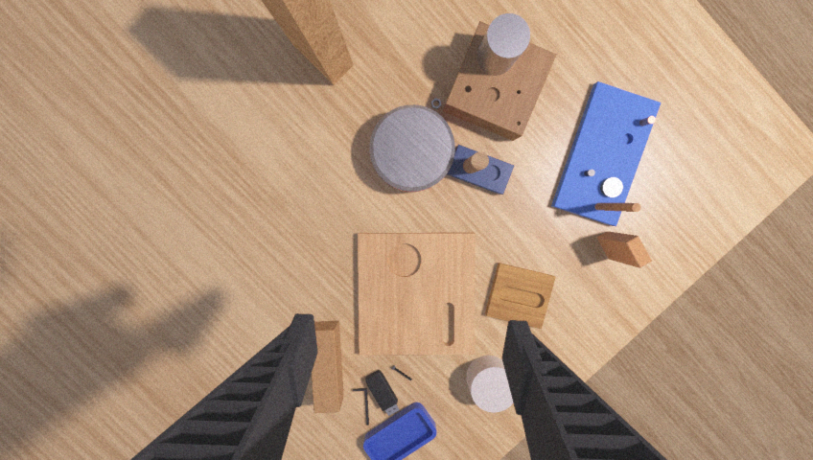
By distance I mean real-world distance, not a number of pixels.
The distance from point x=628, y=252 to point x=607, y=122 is 5.4 inches.
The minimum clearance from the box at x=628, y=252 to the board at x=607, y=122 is 0.3 inches.
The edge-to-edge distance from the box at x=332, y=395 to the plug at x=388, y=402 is 1.0 inches.
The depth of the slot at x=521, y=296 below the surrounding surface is 0.2 inches.
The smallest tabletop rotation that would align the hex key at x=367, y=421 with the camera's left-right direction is 87°.
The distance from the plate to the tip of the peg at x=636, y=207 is 2.6 inches.
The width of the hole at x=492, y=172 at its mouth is 0.6 inches.
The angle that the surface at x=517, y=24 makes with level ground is 0°.
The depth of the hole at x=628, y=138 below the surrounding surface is 0.2 inches.
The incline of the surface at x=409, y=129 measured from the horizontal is 0°.
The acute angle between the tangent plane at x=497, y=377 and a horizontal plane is 0°.
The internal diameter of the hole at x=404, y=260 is 1.4 inches.
